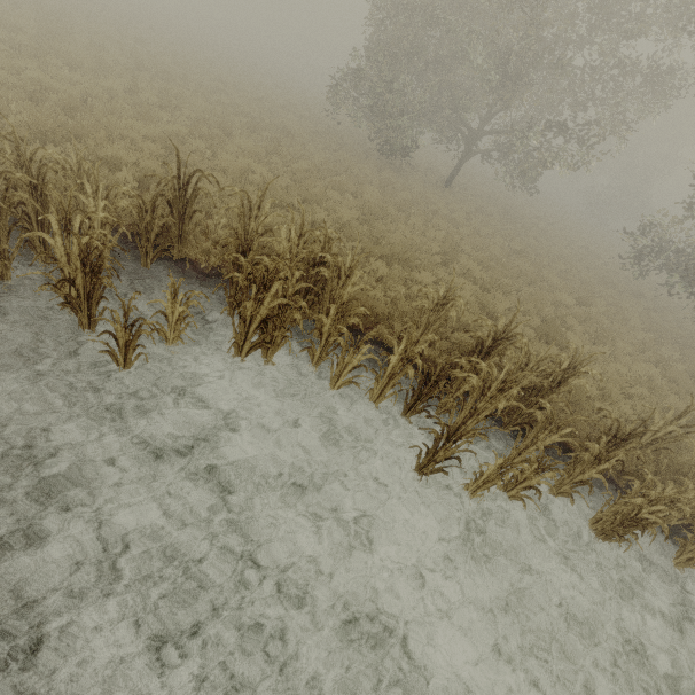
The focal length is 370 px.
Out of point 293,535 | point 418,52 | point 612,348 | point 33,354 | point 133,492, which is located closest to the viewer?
point 133,492

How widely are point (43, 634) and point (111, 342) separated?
10.8 feet

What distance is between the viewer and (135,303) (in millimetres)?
5732

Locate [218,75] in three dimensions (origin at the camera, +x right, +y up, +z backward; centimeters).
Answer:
(-788, 1664, -2199)

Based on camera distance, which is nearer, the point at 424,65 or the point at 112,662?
the point at 112,662

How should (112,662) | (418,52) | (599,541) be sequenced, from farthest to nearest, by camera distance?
(418,52)
(599,541)
(112,662)

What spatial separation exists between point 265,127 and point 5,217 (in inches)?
576

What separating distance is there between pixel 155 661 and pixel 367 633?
6.41ft

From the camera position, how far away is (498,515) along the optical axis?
17.9 feet

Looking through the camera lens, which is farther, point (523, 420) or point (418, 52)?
point (418, 52)

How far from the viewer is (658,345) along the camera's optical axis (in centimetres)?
1361

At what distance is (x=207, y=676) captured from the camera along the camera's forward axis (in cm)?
310

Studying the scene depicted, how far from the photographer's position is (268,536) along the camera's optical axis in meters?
4.07

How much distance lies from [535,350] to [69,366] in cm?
902

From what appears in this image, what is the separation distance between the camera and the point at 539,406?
620 cm

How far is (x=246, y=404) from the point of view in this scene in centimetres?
518

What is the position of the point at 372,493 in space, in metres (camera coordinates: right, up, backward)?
(0.33, -1.95, -4.95)

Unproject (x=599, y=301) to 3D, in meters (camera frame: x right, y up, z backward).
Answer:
(10.13, 1.89, -14.85)

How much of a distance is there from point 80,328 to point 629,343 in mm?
14600

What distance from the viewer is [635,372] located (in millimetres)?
10683

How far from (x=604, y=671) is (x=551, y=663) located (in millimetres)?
785

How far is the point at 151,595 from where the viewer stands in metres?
3.32

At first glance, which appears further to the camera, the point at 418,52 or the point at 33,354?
the point at 418,52
